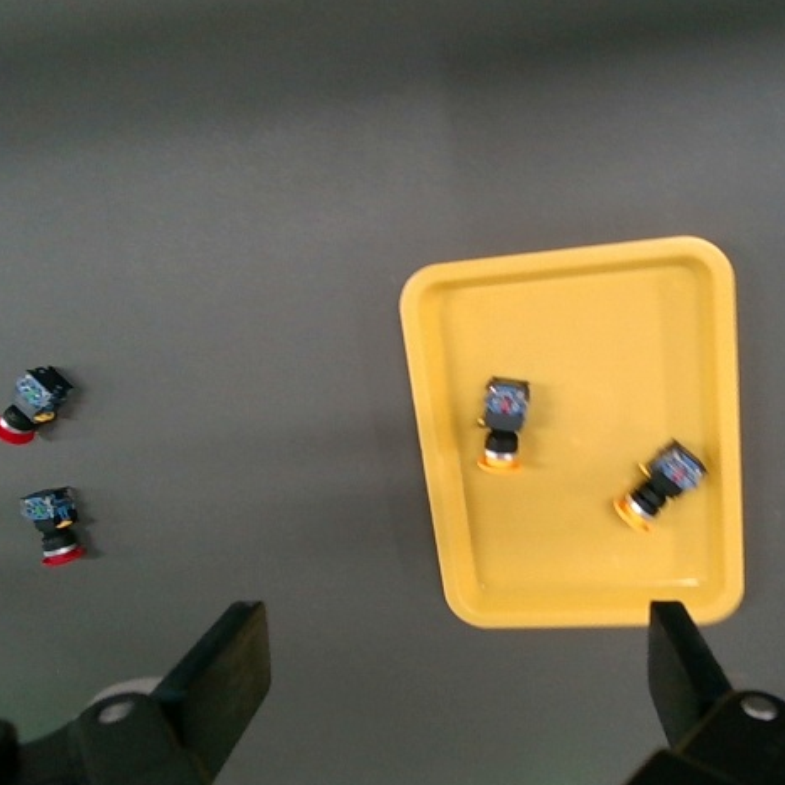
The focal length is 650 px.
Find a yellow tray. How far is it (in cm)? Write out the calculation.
Pixel: (616, 333)
Opposite edges: (565, 249), (582, 624)
Size in pixels = √((582 − 565)² + (624 − 249)²) = 375 px
Real size ≈ 33.3 cm
Depth = focal length × real size ÷ size in pixels = 650 × 33.3 ÷ 375 = 57.7 cm
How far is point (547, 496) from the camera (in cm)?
59.2
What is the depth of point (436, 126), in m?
0.53
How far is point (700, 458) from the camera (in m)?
0.56
